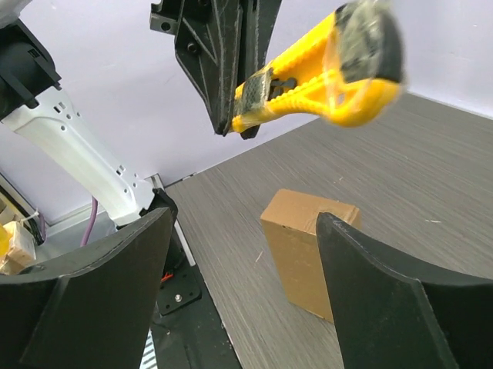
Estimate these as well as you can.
[request] How should I move, left or right, to get my gripper in line with the yellow utility knife?
[reply] Right.
[request] Does the TCP fall short of the box located at (288, 219) after 20 centimetres along its heading?
[reply] No.
[request] The box located at (288, 219) sideways from the fingers: how far? In cm, please. Round it. Don't use digits.
[reply] Five centimetres right.
